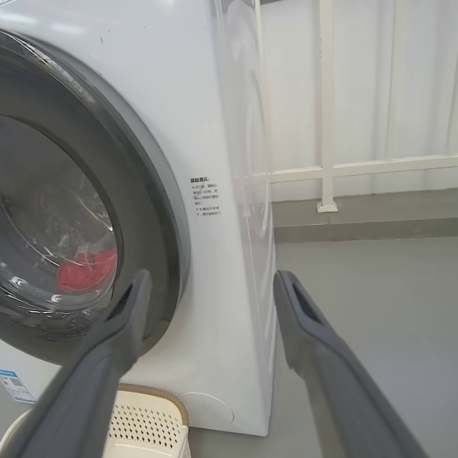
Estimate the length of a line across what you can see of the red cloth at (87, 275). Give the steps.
True span ~ 6.3 cm
Edges: (85, 252), (89, 289)
Span in the image = sqrt((89 - 85)**2 + (289 - 252)**2) = 37 px
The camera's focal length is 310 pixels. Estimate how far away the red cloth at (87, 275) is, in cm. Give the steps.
Depth = focal length * true span / span in the image = 310 * 6.3 / 37 = 52.8 cm
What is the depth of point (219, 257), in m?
0.369
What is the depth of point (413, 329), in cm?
66.9
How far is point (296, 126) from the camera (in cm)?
104.3
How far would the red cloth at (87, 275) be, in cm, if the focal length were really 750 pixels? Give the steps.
Depth = focal length * true span / span in the image = 750 * 6.3 / 37 = 127.7 cm
